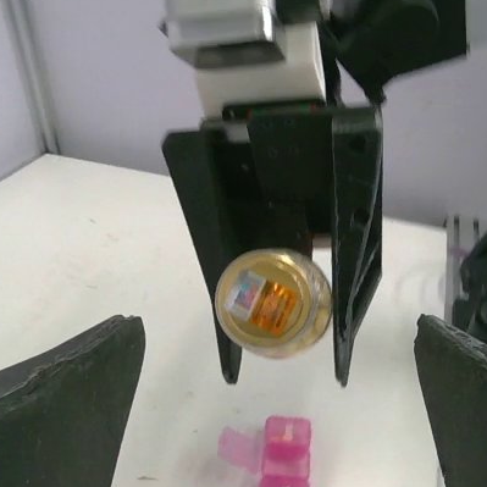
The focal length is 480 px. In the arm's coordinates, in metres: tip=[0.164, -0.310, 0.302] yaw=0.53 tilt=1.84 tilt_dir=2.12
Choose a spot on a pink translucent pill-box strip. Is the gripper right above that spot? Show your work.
Pink translucent pill-box strip: pixel (280, 457)
Going straight down, the gripper lands: below the image
Gap right in the image ≈ 0.015 m
Gap up in the image ≈ 0.121 m
Image right, in the arm's axes = (cos(yaw), sin(yaw)) = (cos(0.53), sin(0.53)) = (0.863, 0.506)
Image up, in the arm's axes = (-sin(yaw), cos(yaw)) = (-0.506, 0.863)
Move = gap right · image right + gap up · image up = 0.015 · (0.863, 0.506) + 0.121 · (-0.506, 0.863) = (-0.048, 0.112) m
Goal = tip + move = (0.164, -0.310) + (-0.048, 0.112) = (0.116, -0.198) m
Length of the move = √((-0.048)² + 0.112²) = 0.122 m
Lined up (within 0.02 m)? 0.122 ≥ 0.02, so no
